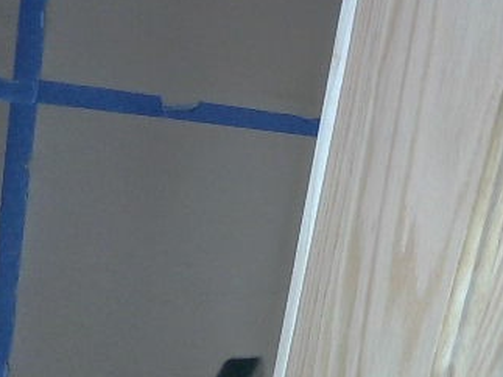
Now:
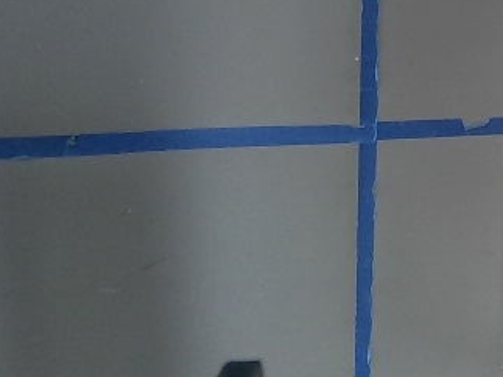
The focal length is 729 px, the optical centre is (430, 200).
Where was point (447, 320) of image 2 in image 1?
[122, 338]
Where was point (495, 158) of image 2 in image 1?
[203, 151]
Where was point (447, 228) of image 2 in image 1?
[130, 226]
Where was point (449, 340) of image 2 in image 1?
[122, 363]
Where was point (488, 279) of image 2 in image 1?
[181, 295]
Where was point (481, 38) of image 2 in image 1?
[195, 3]
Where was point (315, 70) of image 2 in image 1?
out of view
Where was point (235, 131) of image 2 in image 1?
out of view
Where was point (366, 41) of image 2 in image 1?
out of view
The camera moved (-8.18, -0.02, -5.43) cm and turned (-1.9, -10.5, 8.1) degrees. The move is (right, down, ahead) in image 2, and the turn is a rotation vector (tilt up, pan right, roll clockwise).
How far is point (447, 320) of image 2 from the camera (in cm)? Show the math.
Same point in image 1: (122, 338)
Lens distortion: small
Corrected for the turn = (122, 338) rotated by (1.9, 10.5, -8.1) degrees = (290, 337)
Shift in x = 290 - 447 = -157 px
Pixels from centre = 290 - 430 = -140 px
Depth = (focal length · move right - pixels from centre · move ahead) / shift = (729 · (-8.18) - (-140) · (-5.43)) / (-157) = (-5963.22 - 760.2) / (-157) = -6723.42 / (-157) = 42.8 cm
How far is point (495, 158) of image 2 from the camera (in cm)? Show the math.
Same point in image 1: (203, 151)
Lens distortion: small
Corrected for the turn = (203, 151) rotated by (1.9, 10.5, -8.1) degrees = (336, 151)
Shift in x = 336 - 495 = -159 px
Pixels from centre = 336 - 430 = -94 px
Depth = (focal length · move right - pixels from centre · move ahead) / shift = (729 · (-8.18) - (-94) · (-5.43)) / (-159) = (-5963.22 - 510.42) / (-159) = -6473.64 / (-159) = 40.7 cm
